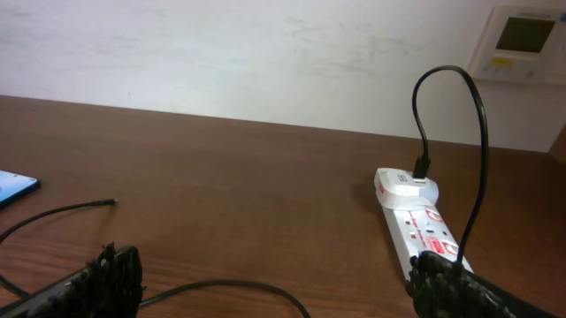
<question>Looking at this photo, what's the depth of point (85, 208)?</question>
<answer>The depth is 13.8 inches.</answer>
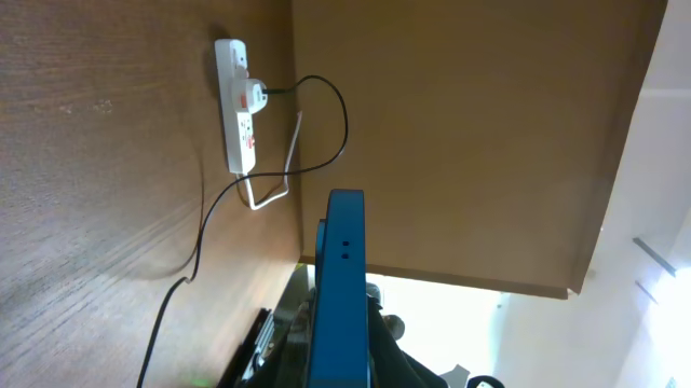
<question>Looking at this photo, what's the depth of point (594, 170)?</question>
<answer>The depth is 32.7 inches.</answer>
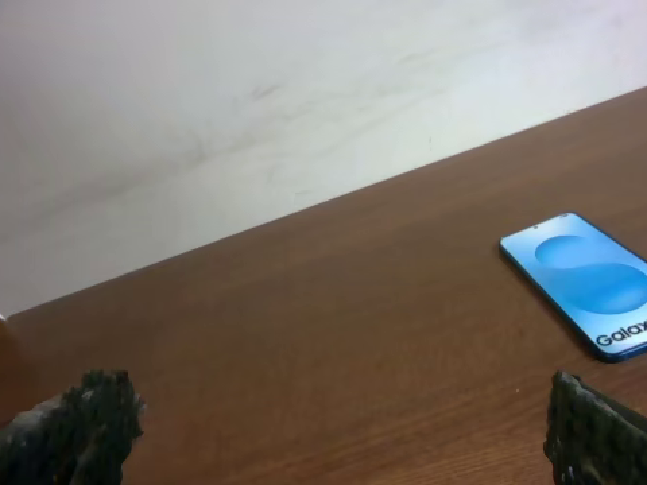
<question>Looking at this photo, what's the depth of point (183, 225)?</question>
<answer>The depth is 25.8 inches.</answer>
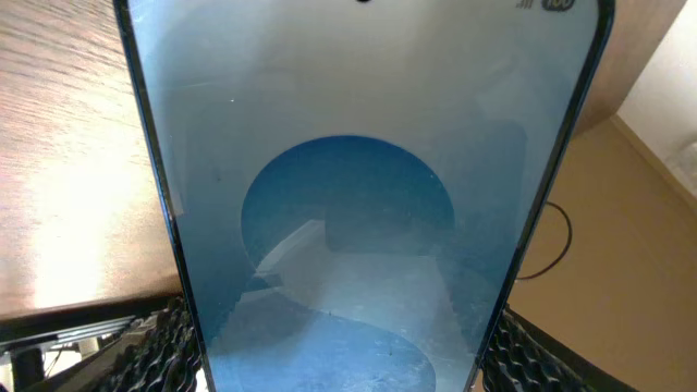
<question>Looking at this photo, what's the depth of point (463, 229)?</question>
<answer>The depth is 2.9 inches.</answer>
